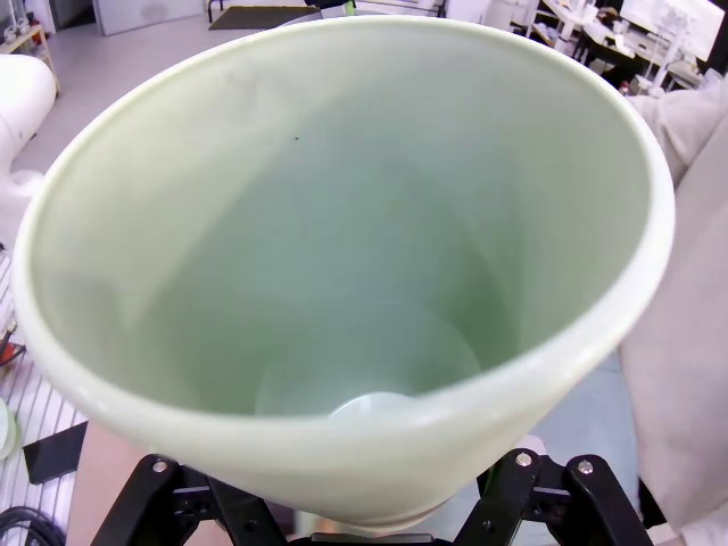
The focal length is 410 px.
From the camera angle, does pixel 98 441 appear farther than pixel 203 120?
Yes

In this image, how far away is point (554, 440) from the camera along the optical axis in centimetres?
38.2

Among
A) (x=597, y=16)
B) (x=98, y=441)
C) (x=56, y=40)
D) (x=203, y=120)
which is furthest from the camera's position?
(x=56, y=40)

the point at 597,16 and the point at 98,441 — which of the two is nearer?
the point at 98,441

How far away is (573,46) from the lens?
6.552 ft

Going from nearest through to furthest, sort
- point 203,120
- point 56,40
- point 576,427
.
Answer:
point 203,120 < point 576,427 < point 56,40

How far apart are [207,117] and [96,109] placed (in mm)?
2766

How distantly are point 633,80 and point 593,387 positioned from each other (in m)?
2.478

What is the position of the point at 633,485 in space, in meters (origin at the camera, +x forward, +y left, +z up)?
(0.356, -0.296, -0.227)

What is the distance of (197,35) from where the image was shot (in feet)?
8.856

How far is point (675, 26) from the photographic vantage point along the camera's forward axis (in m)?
1.561

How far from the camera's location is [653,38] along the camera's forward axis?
1782mm

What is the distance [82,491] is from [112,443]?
65mm

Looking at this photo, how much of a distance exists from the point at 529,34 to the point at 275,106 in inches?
123.19

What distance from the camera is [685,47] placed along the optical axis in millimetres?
1606

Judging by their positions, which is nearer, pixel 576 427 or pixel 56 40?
pixel 576 427

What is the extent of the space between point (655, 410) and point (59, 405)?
2.598ft

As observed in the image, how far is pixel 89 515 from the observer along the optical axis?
0.293 m

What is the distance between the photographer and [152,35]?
8.962 ft

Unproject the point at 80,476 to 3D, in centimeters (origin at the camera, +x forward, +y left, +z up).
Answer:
(31.3, 29.4, -19.7)

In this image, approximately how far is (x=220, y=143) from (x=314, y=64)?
3.5 centimetres

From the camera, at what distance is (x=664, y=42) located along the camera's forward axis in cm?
169.9

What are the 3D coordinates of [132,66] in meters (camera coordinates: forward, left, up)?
(2.380, 1.733, 1.583)
